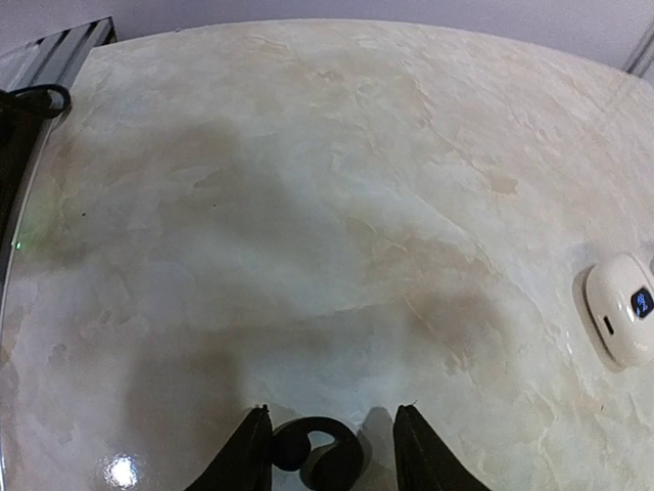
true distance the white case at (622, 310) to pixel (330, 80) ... 0.189 m
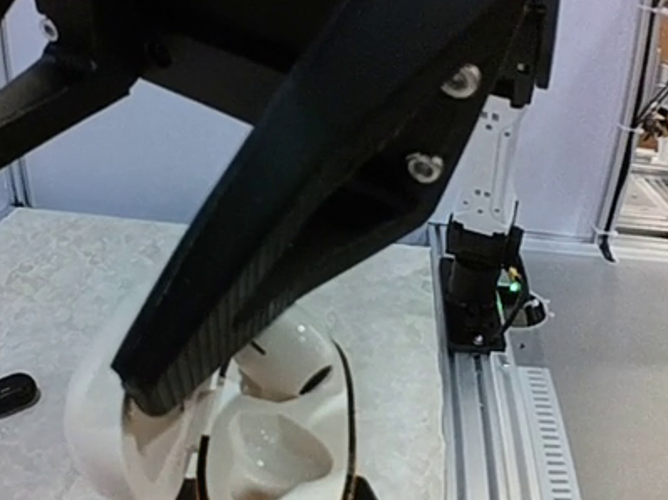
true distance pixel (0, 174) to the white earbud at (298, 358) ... 0.994 m
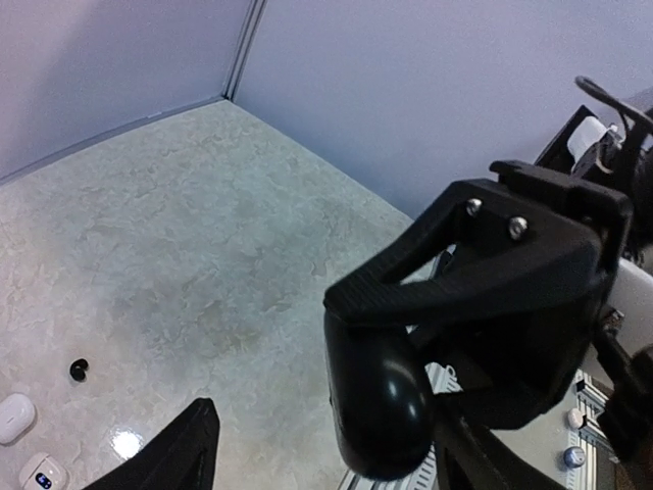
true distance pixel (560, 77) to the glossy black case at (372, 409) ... 0.801 m
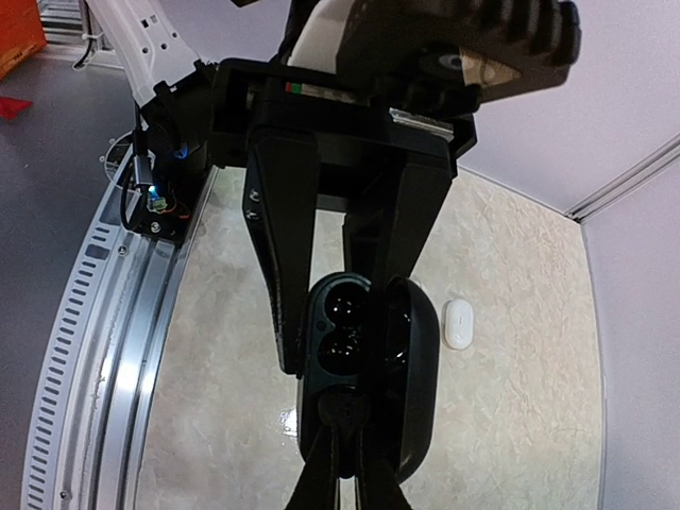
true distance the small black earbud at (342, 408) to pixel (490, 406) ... 0.421 m
